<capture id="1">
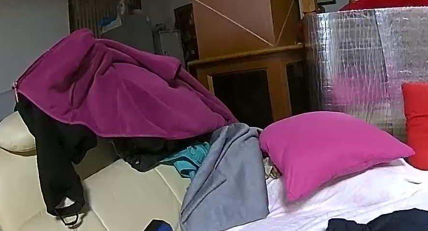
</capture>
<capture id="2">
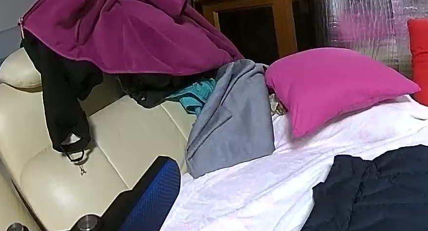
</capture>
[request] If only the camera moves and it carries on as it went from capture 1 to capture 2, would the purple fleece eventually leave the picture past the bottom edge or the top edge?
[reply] the top edge
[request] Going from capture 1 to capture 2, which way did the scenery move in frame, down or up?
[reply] up
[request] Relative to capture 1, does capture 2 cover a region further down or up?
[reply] down
